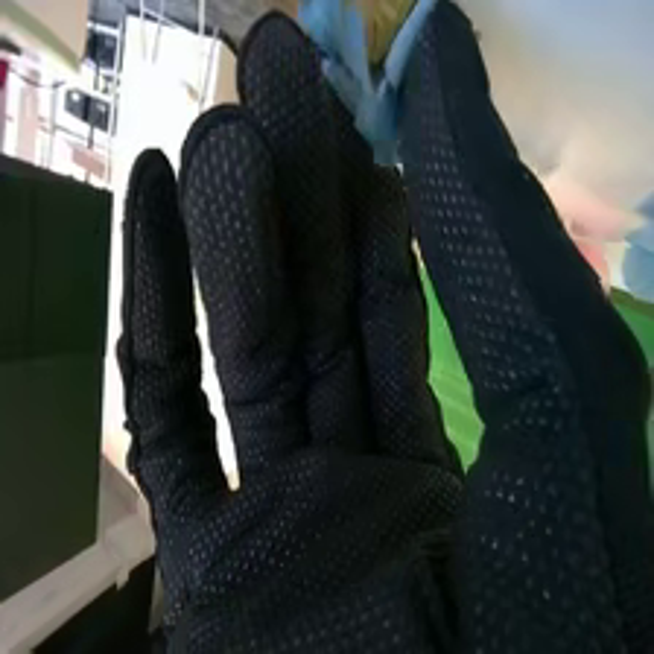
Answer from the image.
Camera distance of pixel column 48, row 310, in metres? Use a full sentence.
Pixel column 48, row 310 lies at roughly 0.494 m from the camera.
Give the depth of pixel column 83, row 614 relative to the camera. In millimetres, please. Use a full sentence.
The camera is separated from pixel column 83, row 614 by 2284 mm.
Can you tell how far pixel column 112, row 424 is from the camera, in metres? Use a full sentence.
The depth of pixel column 112, row 424 is 2.896 m.
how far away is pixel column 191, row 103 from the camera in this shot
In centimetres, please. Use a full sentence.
Seen from the camera, pixel column 191, row 103 lies at a depth of 258.1 cm.
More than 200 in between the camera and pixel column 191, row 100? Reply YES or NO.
NO
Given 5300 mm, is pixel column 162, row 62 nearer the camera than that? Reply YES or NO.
YES
